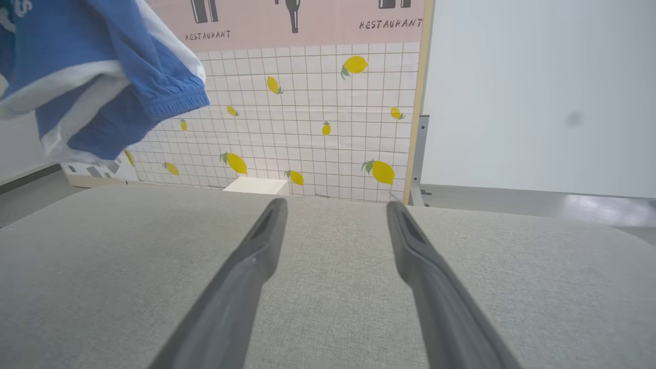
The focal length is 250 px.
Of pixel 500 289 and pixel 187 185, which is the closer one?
pixel 500 289

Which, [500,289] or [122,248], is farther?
[122,248]

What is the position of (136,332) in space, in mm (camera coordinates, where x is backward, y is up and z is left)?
(-225, -137, 177)

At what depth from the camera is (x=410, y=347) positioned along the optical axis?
208 mm

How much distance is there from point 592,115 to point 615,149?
0.16 meters

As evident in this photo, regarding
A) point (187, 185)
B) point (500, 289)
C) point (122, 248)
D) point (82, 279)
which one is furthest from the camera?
point (187, 185)

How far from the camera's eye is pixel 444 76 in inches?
33.67

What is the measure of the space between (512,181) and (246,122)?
1031mm

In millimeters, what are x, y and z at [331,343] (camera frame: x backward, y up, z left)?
(-213, -136, -2)

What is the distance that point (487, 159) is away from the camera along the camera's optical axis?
3.111 ft

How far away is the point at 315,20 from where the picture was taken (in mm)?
730

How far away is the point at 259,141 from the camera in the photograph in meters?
0.95

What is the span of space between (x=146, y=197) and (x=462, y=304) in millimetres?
552

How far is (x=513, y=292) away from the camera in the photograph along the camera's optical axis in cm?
25.3

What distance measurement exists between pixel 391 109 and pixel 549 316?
66.7cm

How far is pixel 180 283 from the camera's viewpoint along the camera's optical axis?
0.27 m

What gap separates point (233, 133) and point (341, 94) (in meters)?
0.44

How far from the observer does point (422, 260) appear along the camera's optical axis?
0.257ft

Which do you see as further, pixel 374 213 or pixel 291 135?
pixel 291 135

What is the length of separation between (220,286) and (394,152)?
0.83m

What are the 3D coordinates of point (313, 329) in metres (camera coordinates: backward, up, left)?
(-0.225, -0.130, 0.013)

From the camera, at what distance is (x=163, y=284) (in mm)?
274

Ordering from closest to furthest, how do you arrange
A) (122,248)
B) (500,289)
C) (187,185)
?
(500,289) < (122,248) < (187,185)
